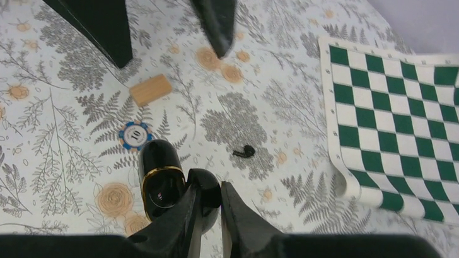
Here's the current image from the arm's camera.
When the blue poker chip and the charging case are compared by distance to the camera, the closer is the charging case.
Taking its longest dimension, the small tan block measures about 53 mm.
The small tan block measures 29 mm across.
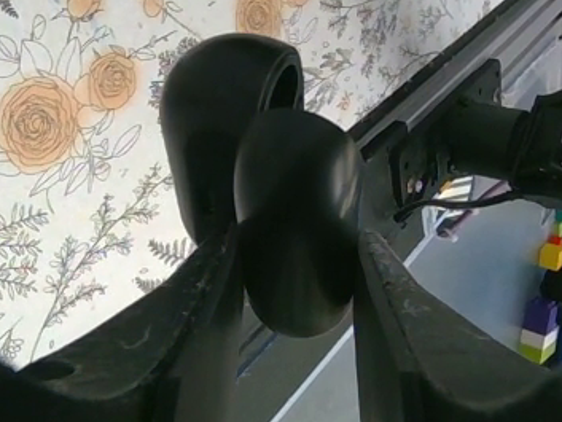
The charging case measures 57 mm across.
